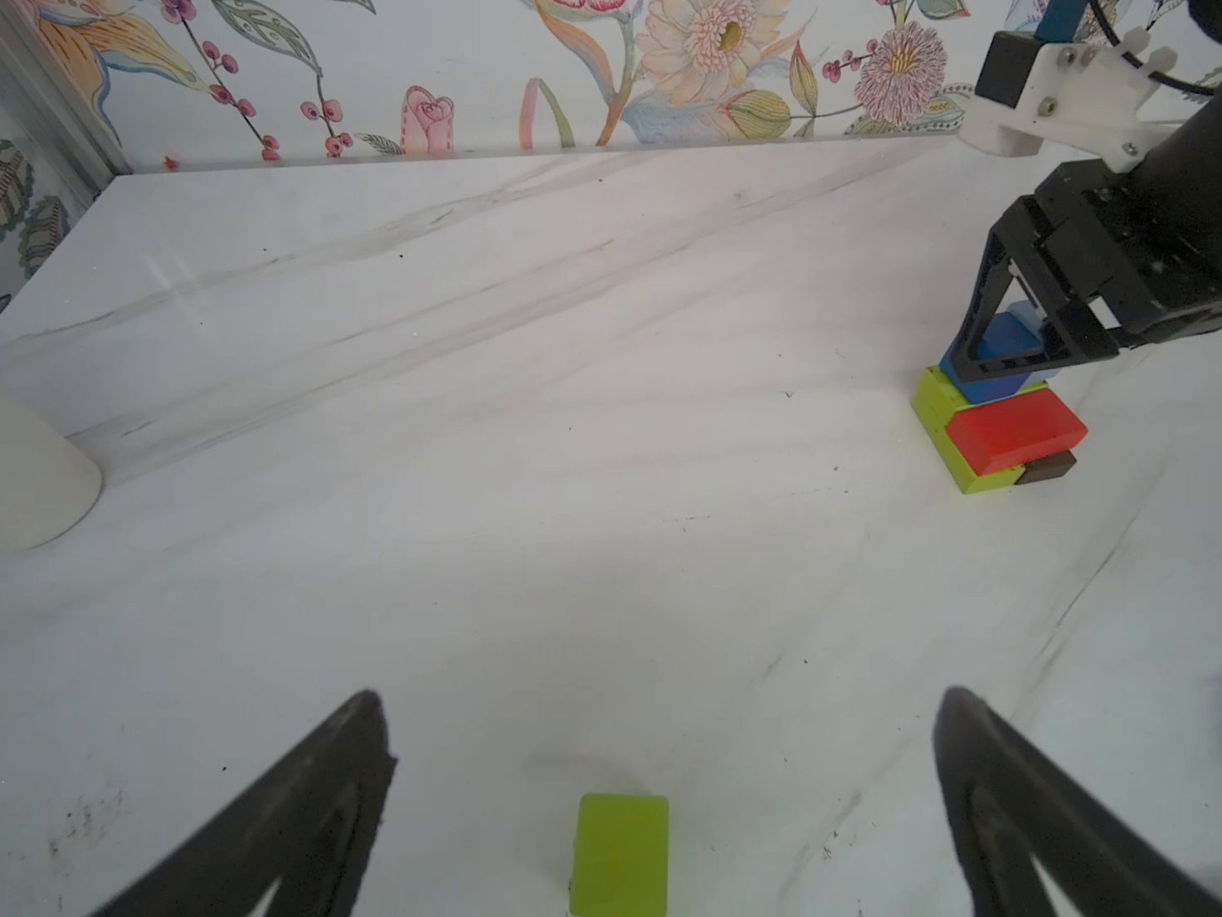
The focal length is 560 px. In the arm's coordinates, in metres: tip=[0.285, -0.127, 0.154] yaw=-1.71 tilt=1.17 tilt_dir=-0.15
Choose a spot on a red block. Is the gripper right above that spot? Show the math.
Red block: pixel (1016, 431)
Going straight down, the gripper lands at: (648, 820)
Offset right in the picture ≈ 0.187 m
Offset up in the picture ≈ 0.151 m
Picture right, in the arm's axes = (cos(yaw), sin(yaw)) = (cos(-1.71), sin(-1.71)) = (-0.139, -0.990)
Picture up, in the arm's axes = (-sin(yaw), cos(yaw)) = (0.990, -0.139)
Move = offset right * picture right + offset up * picture up = 0.187 * (-0.139, -0.990) + 0.151 * (0.990, -0.139) = (0.123, -0.206) m
Goal = tip + move = (0.285, -0.127) + (0.123, -0.206) = (0.408, -0.333) m
Distance to move = sqrt(0.123^2 + (-0.206)^2) = 0.240 m
Lined up (within 0.02 m)? 0.240 >= 0.02, so no
